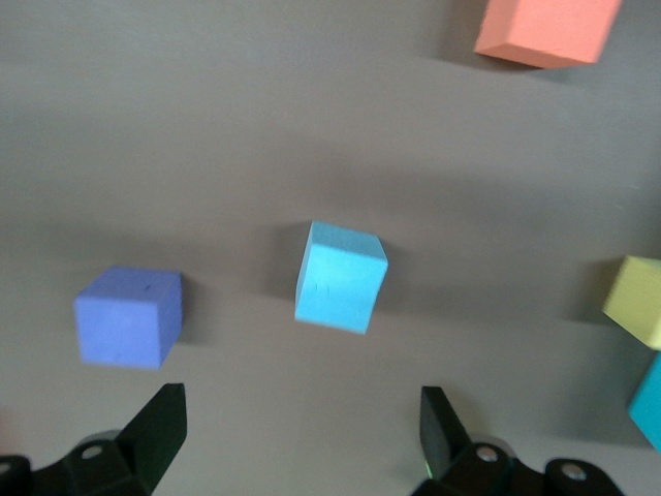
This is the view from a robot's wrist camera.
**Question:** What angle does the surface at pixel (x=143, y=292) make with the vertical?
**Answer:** 0 deg

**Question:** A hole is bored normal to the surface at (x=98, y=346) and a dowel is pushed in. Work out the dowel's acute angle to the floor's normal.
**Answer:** 0 deg

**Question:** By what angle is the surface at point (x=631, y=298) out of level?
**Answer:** 89 deg

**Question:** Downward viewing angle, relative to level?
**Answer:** 70 deg

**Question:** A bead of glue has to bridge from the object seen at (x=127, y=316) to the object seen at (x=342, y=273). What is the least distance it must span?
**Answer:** 0.106 m

